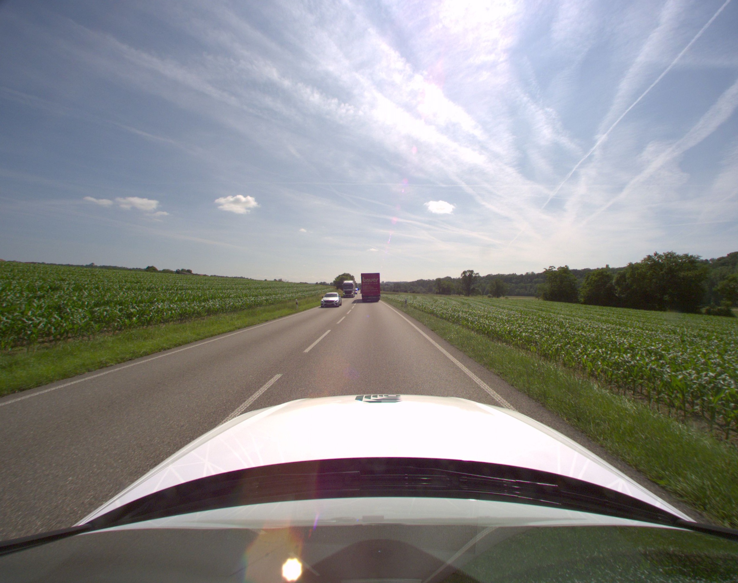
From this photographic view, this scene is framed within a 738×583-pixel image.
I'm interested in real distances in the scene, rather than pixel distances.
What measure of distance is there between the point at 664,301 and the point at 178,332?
109 meters

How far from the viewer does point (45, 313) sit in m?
8.88

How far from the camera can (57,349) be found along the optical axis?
7.27m

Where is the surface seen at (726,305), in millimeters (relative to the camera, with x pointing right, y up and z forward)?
(75336, -3397, 59019)

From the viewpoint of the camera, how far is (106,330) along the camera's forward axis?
1046cm

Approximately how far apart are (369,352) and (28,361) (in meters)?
7.87

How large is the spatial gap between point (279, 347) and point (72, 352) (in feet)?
17.7

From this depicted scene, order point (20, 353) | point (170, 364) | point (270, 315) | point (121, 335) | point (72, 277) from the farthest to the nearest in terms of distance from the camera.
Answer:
point (72, 277) > point (270, 315) > point (121, 335) > point (20, 353) > point (170, 364)

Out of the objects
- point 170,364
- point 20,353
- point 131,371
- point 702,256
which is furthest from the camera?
point 702,256

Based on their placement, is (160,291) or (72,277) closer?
(160,291)

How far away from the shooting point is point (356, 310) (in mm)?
21542

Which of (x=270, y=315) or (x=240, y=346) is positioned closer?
(x=240, y=346)

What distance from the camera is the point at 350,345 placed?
305 inches

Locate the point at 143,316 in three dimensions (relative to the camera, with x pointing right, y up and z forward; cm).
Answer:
(-930, -107, 1112)

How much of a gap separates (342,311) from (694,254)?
99.2 meters

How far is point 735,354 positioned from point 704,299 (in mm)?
87259

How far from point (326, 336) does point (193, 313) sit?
9.26 meters

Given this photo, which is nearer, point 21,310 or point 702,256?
point 21,310

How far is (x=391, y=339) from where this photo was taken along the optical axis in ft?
28.3

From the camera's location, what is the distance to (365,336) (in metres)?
9.31

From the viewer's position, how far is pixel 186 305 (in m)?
14.7

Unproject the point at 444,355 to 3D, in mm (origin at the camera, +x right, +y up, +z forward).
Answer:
(1630, -1502, 6421)

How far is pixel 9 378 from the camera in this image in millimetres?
4627
